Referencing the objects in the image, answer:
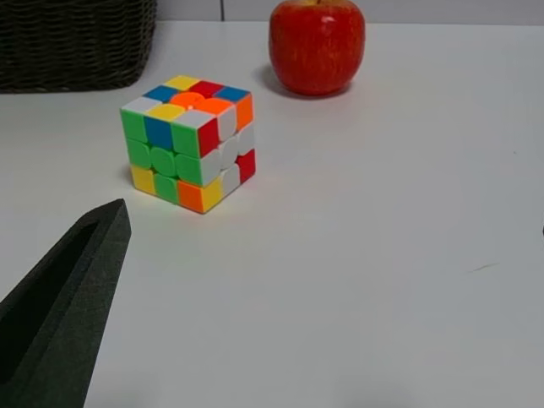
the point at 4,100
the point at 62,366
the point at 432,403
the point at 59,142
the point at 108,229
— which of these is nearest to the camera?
the point at 62,366

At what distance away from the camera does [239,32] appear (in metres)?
0.625

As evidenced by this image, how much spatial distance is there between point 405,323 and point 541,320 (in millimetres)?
67

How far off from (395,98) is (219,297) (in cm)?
27.6

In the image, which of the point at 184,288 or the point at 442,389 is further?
the point at 184,288

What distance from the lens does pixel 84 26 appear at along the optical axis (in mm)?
442

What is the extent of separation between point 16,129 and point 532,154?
0.386 metres

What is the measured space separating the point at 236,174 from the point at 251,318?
0.114 metres

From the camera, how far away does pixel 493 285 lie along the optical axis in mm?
280

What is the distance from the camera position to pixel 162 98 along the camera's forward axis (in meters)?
0.334

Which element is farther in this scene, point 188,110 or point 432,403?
point 188,110

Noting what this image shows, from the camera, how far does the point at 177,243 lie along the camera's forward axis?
12.27 inches

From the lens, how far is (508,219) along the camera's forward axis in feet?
1.080

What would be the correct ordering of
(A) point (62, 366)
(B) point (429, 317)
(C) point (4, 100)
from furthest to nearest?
(C) point (4, 100) > (B) point (429, 317) > (A) point (62, 366)

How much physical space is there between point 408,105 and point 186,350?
0.305m

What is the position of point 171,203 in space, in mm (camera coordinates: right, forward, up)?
(-62, 345, 0)

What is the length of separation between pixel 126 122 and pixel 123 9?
0.495 feet

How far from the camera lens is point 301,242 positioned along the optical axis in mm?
311

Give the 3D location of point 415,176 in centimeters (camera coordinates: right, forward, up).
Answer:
(9.6, 36.9, 1.8)

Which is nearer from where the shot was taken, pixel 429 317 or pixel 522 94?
pixel 429 317

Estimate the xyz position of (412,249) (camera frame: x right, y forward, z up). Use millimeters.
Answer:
(79, 305, -26)

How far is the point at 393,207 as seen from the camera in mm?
339

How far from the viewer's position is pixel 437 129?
426mm
